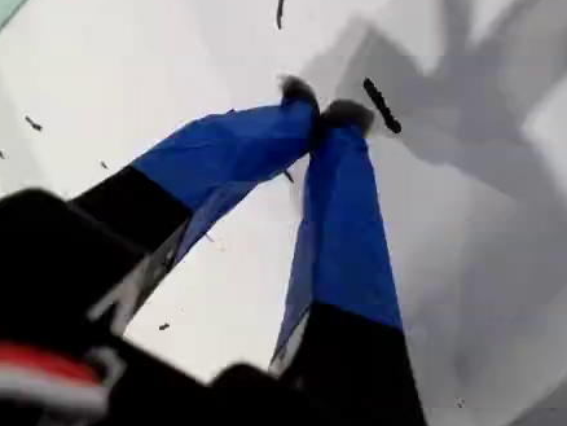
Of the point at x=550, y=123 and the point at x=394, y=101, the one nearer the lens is the point at x=550, y=123.
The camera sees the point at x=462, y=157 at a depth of 14.0 cm.
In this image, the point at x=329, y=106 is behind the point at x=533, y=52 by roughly 3.5 cm.
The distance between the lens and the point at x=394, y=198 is 15.5 cm.
